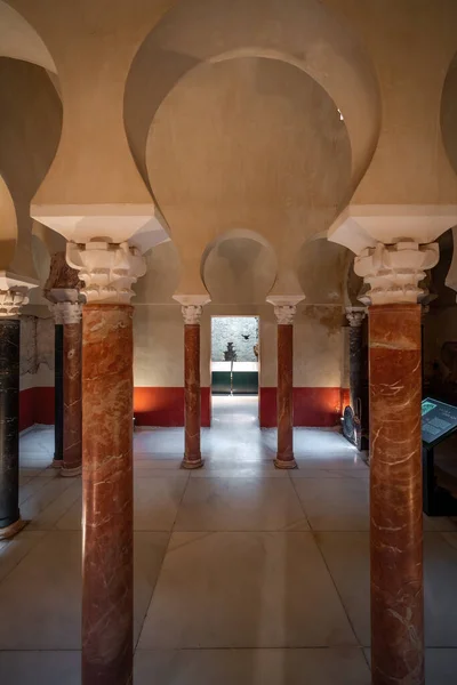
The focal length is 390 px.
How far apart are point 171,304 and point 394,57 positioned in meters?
9.16

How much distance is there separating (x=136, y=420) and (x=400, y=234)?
31.6 ft

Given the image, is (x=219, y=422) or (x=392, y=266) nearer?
(x=392, y=266)

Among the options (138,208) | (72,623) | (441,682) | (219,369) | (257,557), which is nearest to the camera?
(138,208)

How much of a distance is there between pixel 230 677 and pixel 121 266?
126 inches

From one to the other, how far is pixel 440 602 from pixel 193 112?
686 centimetres

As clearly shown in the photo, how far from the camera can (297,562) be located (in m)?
4.54

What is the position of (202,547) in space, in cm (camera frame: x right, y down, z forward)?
(-32, 257, 489)

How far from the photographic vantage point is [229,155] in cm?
641

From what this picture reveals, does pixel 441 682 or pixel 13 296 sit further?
pixel 13 296

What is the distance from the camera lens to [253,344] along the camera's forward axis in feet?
65.8

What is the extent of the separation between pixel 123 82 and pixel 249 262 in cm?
858

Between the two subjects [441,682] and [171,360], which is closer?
[441,682]

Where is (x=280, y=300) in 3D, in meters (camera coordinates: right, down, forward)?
(0.98, -0.79, 7.38)

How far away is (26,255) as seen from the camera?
5160 millimetres

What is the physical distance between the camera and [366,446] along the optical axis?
893 centimetres

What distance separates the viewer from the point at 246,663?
3139 mm

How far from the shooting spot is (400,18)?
2467 millimetres

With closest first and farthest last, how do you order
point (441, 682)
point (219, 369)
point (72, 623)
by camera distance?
point (441, 682) → point (72, 623) → point (219, 369)

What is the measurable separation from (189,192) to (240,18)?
4208mm

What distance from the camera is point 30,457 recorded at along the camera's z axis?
27.9ft

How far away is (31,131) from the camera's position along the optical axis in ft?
16.9

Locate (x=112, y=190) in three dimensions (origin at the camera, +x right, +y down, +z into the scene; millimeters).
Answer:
(-732, -963, 2461)
